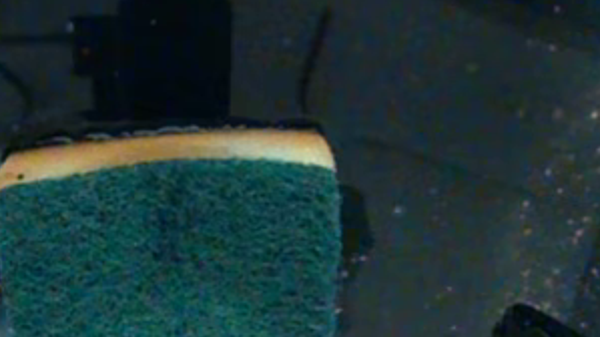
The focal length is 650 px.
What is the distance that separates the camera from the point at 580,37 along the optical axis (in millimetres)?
142

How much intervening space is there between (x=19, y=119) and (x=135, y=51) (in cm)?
2.5

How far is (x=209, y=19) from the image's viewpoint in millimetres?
122

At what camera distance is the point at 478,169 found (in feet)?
0.464

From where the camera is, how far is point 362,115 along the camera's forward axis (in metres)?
0.133

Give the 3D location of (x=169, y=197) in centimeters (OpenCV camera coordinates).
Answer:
(-1.9, 0.4, 9.5)

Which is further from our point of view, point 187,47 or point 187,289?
point 187,47

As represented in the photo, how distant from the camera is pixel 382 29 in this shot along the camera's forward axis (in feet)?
0.429

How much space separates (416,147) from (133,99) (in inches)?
2.28

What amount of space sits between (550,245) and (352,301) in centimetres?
4.5

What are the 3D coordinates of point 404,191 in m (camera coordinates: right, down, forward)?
(0.021, 0.004, 0.138)

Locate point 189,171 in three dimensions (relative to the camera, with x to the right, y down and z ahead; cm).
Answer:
(-1.6, 0.0, 9.5)

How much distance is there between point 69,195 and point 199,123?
3.8 centimetres

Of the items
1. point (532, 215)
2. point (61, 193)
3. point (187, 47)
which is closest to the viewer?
point (61, 193)

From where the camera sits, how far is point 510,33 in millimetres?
138

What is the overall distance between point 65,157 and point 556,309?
111 mm

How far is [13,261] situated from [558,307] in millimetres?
115

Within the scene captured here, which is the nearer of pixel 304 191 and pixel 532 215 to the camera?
pixel 304 191

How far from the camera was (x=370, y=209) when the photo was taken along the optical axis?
0.137 m

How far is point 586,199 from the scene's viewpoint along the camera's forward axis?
5.87 inches

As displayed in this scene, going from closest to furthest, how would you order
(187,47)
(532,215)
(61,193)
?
(61,193) < (187,47) < (532,215)

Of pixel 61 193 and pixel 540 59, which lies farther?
pixel 540 59

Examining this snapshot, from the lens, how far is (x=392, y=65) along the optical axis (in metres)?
0.133
